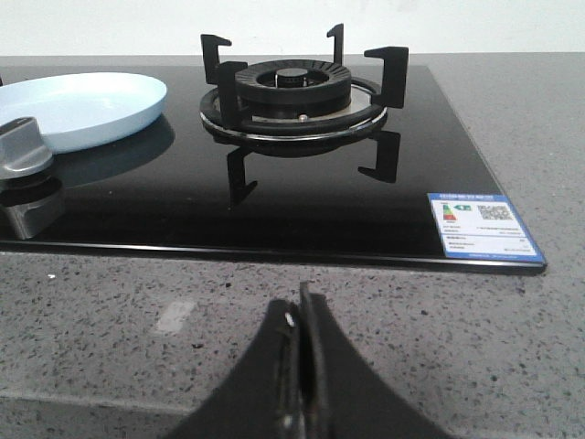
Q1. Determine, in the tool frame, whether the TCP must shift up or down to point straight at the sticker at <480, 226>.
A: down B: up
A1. A

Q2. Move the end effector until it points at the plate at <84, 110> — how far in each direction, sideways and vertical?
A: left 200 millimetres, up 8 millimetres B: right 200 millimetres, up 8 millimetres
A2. A

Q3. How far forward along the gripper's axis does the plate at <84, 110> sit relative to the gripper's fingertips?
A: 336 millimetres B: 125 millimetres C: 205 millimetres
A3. A

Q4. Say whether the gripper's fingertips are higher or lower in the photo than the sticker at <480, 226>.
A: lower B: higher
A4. A

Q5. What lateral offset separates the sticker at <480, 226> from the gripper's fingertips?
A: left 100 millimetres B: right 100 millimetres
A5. B

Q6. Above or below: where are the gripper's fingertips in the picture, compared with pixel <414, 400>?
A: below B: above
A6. B

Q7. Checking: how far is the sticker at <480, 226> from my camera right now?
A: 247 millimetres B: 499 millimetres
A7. A

